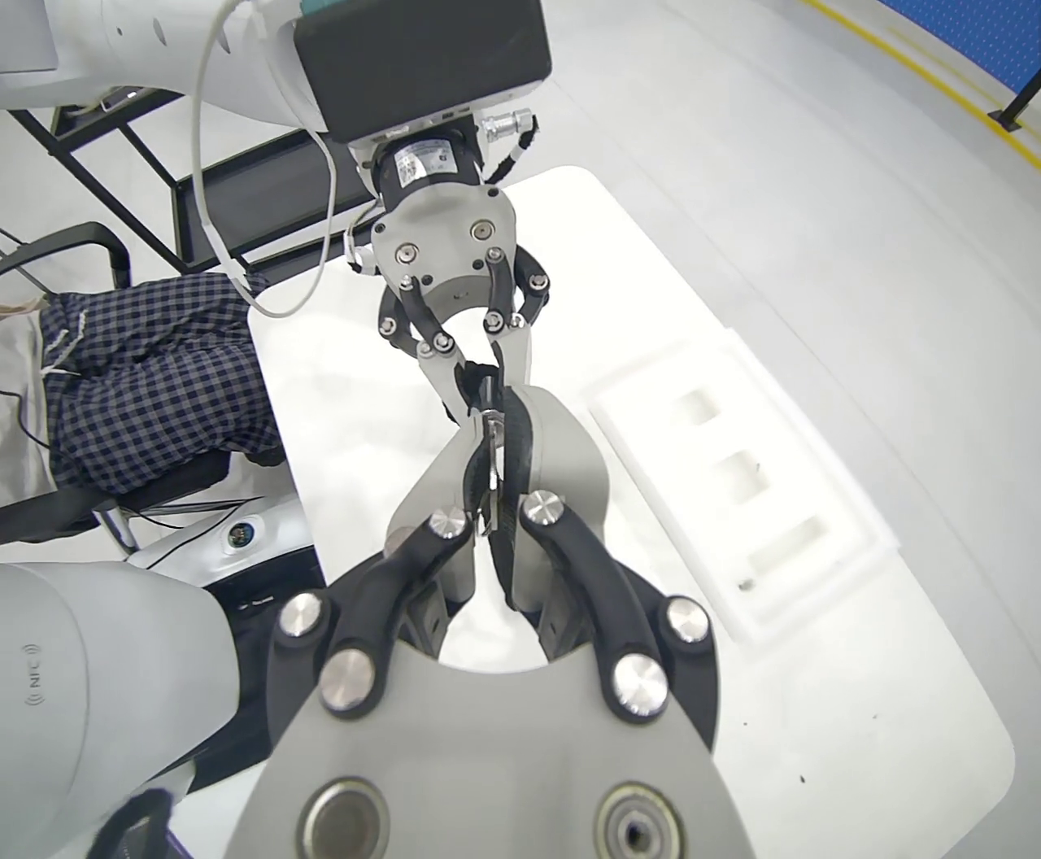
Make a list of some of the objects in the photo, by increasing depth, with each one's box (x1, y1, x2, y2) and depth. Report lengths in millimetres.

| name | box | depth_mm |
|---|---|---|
| white foam tray | [590, 330, 898, 642] | 417 |
| black metal cart | [9, 88, 371, 282] | 965 |

